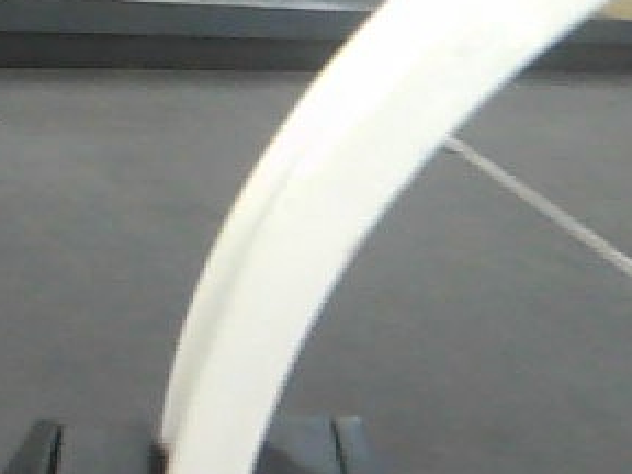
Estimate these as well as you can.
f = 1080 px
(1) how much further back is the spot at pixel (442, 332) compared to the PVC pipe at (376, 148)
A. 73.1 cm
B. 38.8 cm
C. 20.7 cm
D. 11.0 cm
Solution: A.
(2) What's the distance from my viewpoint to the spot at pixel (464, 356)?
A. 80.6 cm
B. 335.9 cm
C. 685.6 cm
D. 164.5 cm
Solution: A.
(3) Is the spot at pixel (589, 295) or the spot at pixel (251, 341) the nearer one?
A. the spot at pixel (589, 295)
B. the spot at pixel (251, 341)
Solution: B.
